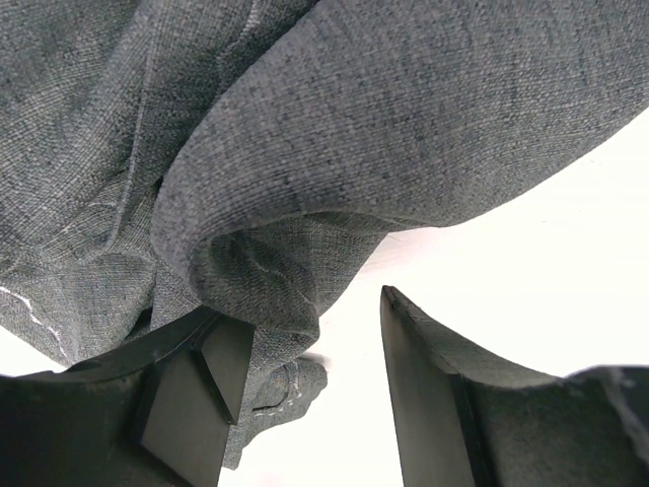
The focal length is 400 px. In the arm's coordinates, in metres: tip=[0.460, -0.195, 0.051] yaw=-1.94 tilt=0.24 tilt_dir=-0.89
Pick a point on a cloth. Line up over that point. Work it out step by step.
Cloth: pixel (219, 154)
Where the gripper would land: (312, 274)
Error right in the image ≈ -0.024 m
Error up in the image ≈ 0.057 m
Image right, in the arm's axes = (cos(yaw), sin(yaw)) = (cos(-1.94), sin(-1.94)) = (-0.361, -0.933)
Image up, in the arm's axes = (-sin(yaw), cos(yaw)) = (0.933, -0.361)
Move = error right · image right + error up · image up = -0.024 · (-0.361, -0.933) + 0.057 · (0.933, -0.361) = (0.062, 0.002) m
New position = tip + move = (0.460, -0.195) + (0.062, 0.002) = (0.522, -0.193) m
Length of the move = √(0.062² + 0.002²) = 0.062 m
Lined up before moving (within 0.02 m)? 0.062 ≥ 0.02, so no
